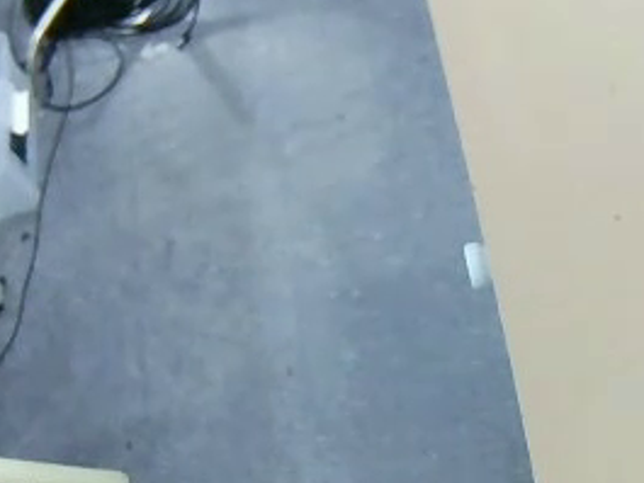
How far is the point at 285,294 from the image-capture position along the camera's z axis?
4.969ft

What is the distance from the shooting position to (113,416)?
1.52 meters

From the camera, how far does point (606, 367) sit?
445 mm

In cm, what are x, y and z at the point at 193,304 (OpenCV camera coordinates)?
(-23.1, 11.0, 156.2)

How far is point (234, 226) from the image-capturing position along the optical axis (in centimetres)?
160.1

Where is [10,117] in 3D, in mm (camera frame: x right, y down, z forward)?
(-641, -264, 1733)

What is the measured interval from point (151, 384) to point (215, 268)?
0.774ft

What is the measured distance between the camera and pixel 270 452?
55.42 inches

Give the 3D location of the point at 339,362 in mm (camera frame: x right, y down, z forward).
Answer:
(27, 199, 1437)

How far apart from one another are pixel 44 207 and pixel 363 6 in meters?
0.76

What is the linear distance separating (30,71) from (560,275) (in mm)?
1642

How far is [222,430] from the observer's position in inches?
57.02

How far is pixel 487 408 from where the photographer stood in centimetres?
133.4

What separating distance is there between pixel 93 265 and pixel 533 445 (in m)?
1.34

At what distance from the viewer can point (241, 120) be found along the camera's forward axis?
169.3cm

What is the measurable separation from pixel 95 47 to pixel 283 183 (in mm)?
610

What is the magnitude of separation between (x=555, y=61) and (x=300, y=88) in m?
1.19

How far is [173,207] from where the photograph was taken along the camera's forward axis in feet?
5.44
